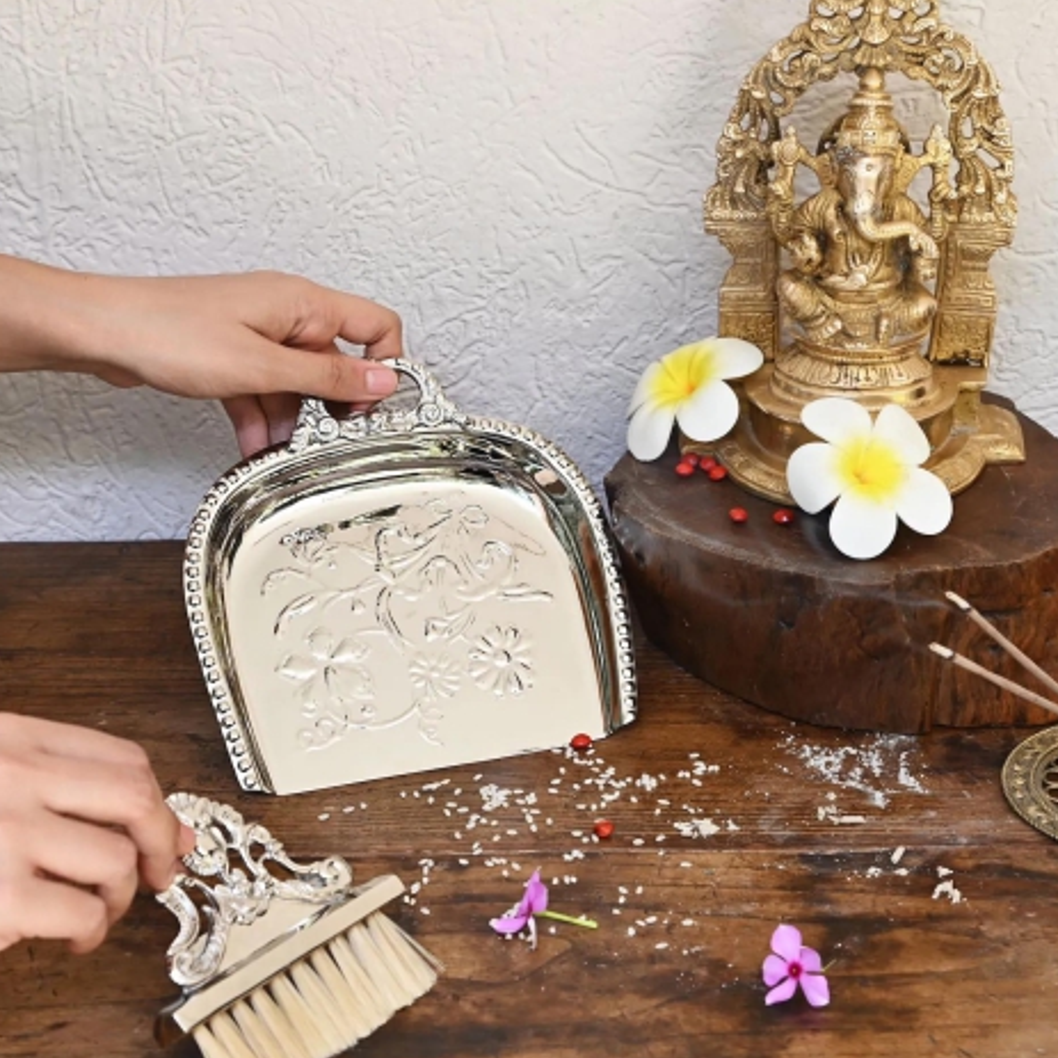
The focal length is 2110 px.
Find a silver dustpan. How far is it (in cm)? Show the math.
Pixel: (405, 599)
Opposite edges: (190, 613), (620, 581)
Size in pixels = √((620 − 190)² + (613 − 581)²) = 431 px
True size ≈ 19.5 cm
Depth = focal length × true size / size in pixels = 2110 × 19.5 / 431 = 95.5 cm
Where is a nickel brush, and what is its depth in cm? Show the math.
Pixel: (277, 956)
Opposite edges: (190, 794), (330, 1056)
Size in pixels = √((330 − 190)² + (1056 − 794)²) = 297 px
True size ≈ 11.5 cm
Depth = focal length × true size / size in pixels = 2110 × 11.5 / 297 = 81.7 cm
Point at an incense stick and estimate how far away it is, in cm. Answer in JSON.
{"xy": [1011, 686], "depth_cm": 88.8}
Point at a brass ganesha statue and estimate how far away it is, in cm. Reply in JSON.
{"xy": [864, 227], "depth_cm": 94.6}
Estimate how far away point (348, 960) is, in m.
0.822
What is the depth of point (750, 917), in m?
0.850
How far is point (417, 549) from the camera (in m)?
0.960
